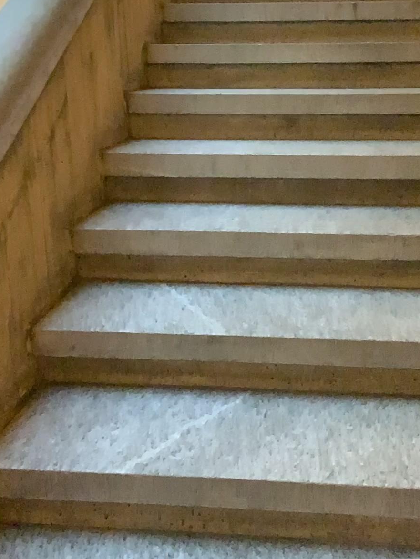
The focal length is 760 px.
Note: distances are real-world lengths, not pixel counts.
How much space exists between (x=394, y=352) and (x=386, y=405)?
0.39ft

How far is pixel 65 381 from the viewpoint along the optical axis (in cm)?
178

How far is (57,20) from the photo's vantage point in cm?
205

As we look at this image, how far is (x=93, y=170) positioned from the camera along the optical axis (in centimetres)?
221

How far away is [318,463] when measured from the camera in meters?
1.42

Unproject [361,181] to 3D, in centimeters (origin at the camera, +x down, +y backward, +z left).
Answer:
(-28, -216, -44)

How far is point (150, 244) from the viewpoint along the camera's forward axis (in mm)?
2026

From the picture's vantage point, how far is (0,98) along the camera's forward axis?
175 cm

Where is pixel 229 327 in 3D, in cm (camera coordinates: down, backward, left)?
(11, -170, -4)

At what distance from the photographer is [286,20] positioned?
3010mm

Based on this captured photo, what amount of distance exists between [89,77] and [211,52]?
2.68 ft

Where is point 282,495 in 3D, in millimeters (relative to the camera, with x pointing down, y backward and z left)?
(395, -1406, -134)

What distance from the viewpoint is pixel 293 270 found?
1.97 meters

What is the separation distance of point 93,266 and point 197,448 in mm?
728

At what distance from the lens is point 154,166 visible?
222 cm

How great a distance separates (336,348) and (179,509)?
0.47 metres
